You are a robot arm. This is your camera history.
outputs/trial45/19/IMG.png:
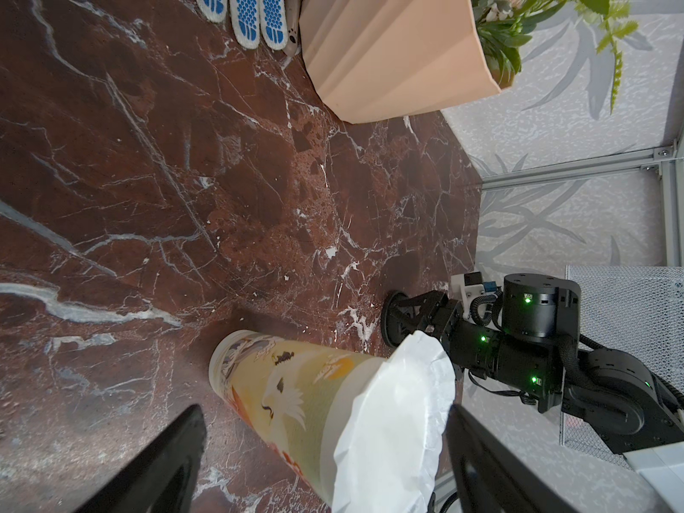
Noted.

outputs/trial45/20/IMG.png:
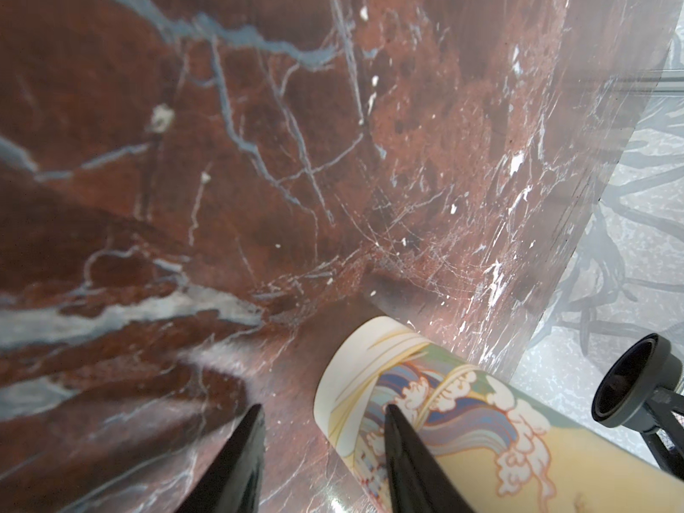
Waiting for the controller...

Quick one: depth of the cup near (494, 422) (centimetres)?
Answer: 8.5 cm.
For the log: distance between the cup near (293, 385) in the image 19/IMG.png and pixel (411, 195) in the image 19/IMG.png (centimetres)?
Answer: 43.2 cm.
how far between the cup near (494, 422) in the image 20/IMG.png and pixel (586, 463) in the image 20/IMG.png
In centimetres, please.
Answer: 2.0 cm.
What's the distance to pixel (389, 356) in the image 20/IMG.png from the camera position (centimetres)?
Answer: 10.9 cm.
